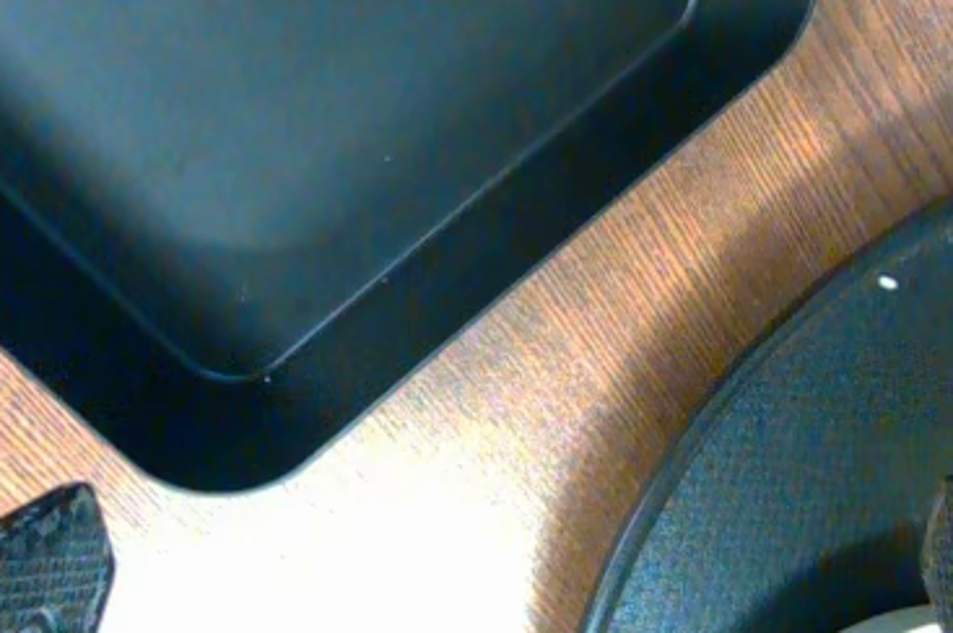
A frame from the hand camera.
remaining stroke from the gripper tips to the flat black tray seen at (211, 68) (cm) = 12.8
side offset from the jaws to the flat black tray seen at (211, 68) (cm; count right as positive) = -7.5
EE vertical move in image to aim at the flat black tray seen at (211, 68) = up
